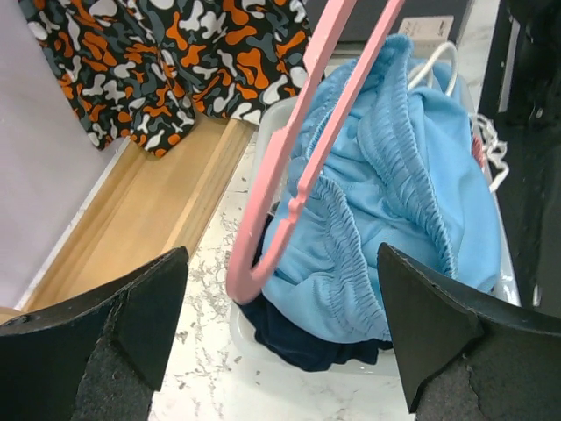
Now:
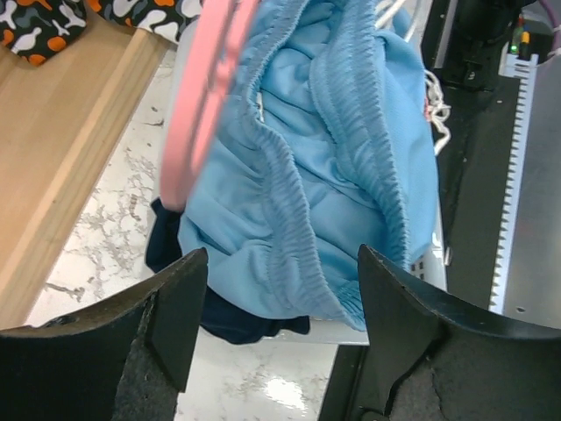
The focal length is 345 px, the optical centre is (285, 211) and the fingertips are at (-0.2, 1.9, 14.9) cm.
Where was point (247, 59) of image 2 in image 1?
[309, 127]
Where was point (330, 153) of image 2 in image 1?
[382, 194]
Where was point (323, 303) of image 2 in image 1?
[376, 321]
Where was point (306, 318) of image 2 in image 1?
[374, 350]
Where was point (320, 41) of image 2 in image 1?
[369, 104]
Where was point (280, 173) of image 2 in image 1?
[337, 213]
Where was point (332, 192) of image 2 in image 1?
[386, 228]
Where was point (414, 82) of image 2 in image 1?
[458, 126]
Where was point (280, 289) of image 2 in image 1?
[341, 313]
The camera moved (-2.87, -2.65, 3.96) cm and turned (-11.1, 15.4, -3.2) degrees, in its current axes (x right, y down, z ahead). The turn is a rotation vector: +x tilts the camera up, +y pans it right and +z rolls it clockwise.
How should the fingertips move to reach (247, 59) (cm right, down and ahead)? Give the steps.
Same point in image 1: (309, 127)
Lens distortion: small
With the camera's turn undone = (309, 127) rotated by (11.1, -15.4, 3.2) degrees = (221, 48)
Shift in x = 221 - 247 = -26 px
Pixels from centre = 221 - 285 = -64 px
Depth = (focal length * move right - pixels from centre * move ahead) / shift = (345 * (-2.87) - (-64) * 3.96) / (-26) = (-990.15 - (-253.44)) / (-26) = -736.71 / (-26) = 28.3 cm
Right of the camera = (x - centre x) * depth / focal length = (247 - 285) * 28.3 / 345 = -3.1 cm
Down from the camera = (y - centre y) * depth / focal length = (59 - 211) * 28.3 / 345 = -12.5 cm
From the fingertips = (right, down, depth) - fingertips = (-3.1, -12.5, 28.3) - (-0.2, 1.9, 14.9) = (-2.9, -14.4, 13.4) cm
Between the fingers? no
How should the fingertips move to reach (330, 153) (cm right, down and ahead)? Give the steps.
Same point in image 1: (382, 194)
Lens distortion: small
With the camera's turn undone = (382, 194) rotated by (11.1, -15.4, 3.2) degrees = (291, 130)
Shift in x = 291 - 330 = -39 px
Pixels from centre = 291 - 285 = 6 px
Depth = (focal length * move right - pixels from centre * move ahead) / shift = (345 * (-2.87) - 6 * 3.96) / (-39) = (-990.15 - 23.76) / (-39) = -1013.91 / (-39) = 26.0 cm
Right of the camera = (x - centre x) * depth / focal length = (330 - 285) * 26.0 / 345 = 3.4 cm
Down from the camera = (y - centre y) * depth / focal length = (153 - 211) * 26.0 / 345 = -4.4 cm
From the fingertips = (right, down, depth) - fingertips = (3.4, -4.4, 26.0) - (-0.2, 1.9, 14.9) = (3.6, -6.3, 11.1) cm
Between the fingers? no
